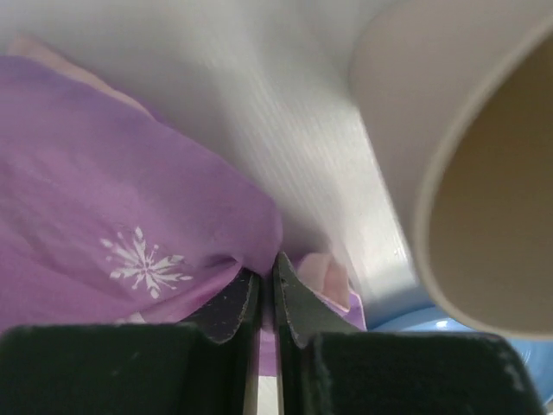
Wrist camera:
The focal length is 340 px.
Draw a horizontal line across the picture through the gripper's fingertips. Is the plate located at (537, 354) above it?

No

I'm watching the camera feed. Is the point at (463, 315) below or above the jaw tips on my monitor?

Below

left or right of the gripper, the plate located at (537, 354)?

Right

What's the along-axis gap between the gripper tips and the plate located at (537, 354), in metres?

0.010 m

